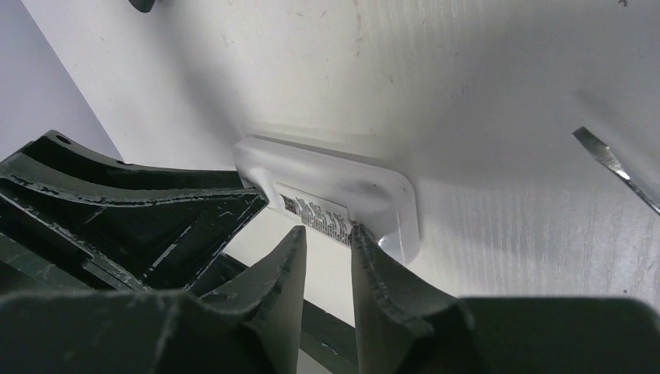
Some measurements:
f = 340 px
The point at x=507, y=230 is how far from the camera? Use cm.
About 12.2 cm from the camera.
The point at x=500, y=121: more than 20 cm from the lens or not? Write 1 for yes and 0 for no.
0
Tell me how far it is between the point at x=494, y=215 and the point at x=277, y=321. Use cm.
Just about 9.2 cm.
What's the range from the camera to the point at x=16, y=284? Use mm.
It's about 151 mm away.
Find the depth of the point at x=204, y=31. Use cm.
Depth: 19.0 cm.
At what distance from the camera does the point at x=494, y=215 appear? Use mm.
I'd estimate 123 mm.
